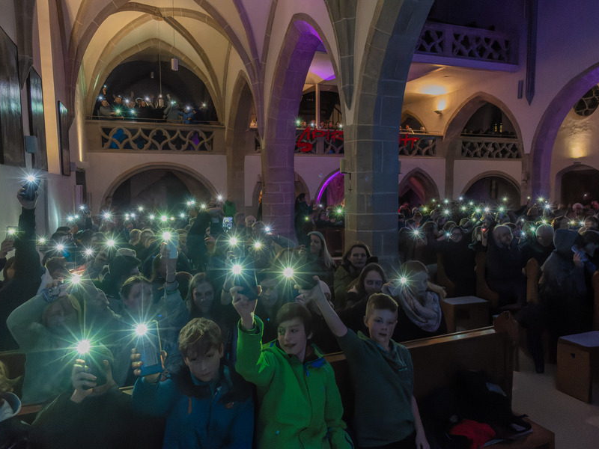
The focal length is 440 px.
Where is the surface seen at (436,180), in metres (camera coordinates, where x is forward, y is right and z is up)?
(15.74, 5.00, 1.59)

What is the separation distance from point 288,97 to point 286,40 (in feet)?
3.95

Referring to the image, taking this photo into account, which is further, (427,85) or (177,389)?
(427,85)

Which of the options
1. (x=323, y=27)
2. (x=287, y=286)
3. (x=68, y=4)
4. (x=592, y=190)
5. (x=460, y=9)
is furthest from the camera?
(x=592, y=190)

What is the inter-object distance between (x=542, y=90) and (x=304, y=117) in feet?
35.9

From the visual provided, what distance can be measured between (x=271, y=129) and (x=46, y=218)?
4786mm

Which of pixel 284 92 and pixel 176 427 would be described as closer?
pixel 176 427

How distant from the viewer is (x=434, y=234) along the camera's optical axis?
20.1ft

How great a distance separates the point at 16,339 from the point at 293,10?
746cm

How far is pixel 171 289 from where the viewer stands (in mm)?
3074

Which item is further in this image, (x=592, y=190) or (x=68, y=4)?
(x=592, y=190)

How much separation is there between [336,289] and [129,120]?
38.2 feet

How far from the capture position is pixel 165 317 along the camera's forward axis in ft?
9.65

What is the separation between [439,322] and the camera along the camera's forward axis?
344 cm

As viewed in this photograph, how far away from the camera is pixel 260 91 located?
1020 cm

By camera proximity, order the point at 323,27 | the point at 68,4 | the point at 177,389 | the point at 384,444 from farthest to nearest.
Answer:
the point at 68,4 → the point at 323,27 → the point at 384,444 → the point at 177,389

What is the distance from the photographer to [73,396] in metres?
1.88

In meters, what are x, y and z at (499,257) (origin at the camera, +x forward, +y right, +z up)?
(5.07, 2.34, -0.38)

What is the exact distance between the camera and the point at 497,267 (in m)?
5.08

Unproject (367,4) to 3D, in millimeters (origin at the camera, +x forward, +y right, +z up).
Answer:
(5792, 904, 2930)

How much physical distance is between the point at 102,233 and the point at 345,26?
4405 millimetres

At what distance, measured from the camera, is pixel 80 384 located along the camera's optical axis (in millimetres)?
1829

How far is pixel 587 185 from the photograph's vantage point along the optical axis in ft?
50.4
